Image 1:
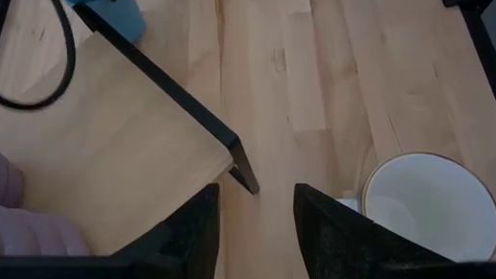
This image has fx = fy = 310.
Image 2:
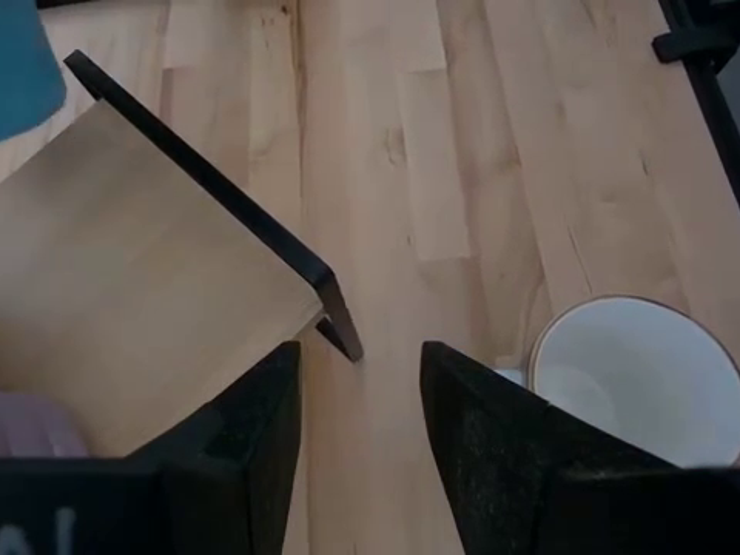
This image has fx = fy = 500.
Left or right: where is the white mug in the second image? Right
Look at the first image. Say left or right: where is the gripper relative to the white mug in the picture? Left
